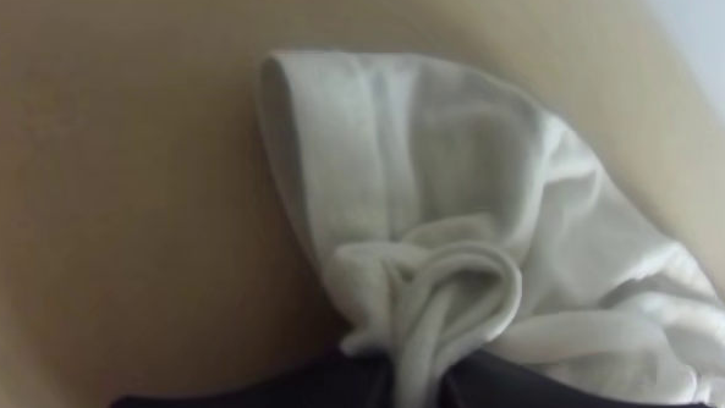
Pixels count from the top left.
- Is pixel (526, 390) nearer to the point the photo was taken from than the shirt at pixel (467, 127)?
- Yes.
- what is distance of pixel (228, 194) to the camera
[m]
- About 0.103 metres.
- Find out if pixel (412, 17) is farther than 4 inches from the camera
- Yes.
